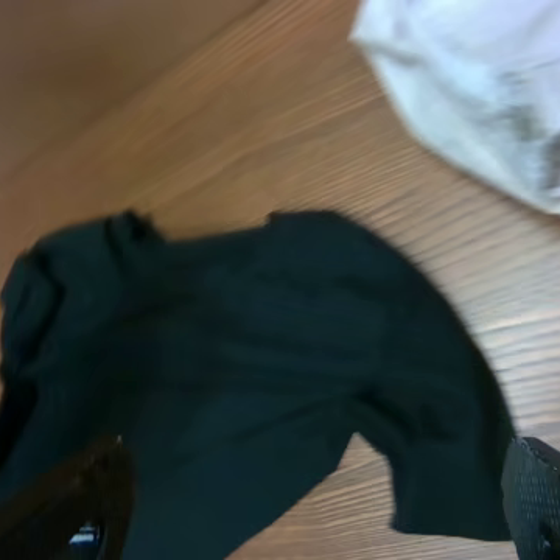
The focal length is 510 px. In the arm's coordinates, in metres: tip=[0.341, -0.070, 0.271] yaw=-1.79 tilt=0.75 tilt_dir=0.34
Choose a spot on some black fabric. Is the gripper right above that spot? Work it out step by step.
Black fabric: at (237, 347)
Going straight down, the gripper lands at: (505, 399)
Error right in the picture ≈ -0.225 m
Error up in the picture ≈ 0.039 m
Picture right, in the arm's axes = (cos(yaw), sin(yaw)) = (cos(-1.79), sin(-1.79)) = (-0.217, -0.976)
Picture up, in the arm's axes = (-sin(yaw), cos(yaw)) = (0.976, -0.217)
Move = error right · picture right + error up · picture up = -0.225 · (-0.217, -0.976) + 0.039 · (0.976, -0.217) = (0.087, 0.211) m
Target = tip + move = (0.341, -0.070) + (0.087, 0.211) = (0.428, 0.141) m
Distance to move = √(0.087² + 0.211²) = 0.228 m
Lined up (within 0.02 m)? 0.228 ≥ 0.02, so no
